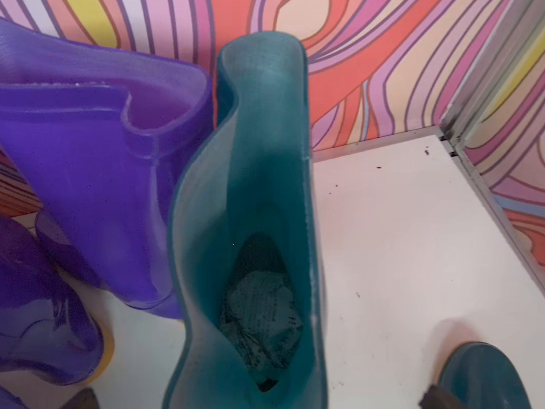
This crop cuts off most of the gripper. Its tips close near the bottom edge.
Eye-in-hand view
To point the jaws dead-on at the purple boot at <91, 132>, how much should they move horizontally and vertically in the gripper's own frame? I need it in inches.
3.6 inches left and 1.8 inches up
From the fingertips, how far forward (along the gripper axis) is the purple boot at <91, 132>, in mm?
112 millimetres
